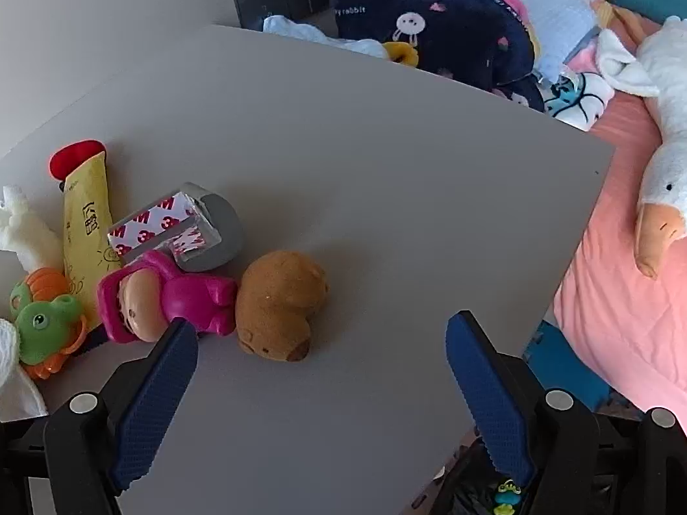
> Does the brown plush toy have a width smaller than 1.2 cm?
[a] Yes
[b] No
b
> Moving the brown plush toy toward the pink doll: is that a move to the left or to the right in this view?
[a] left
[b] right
a
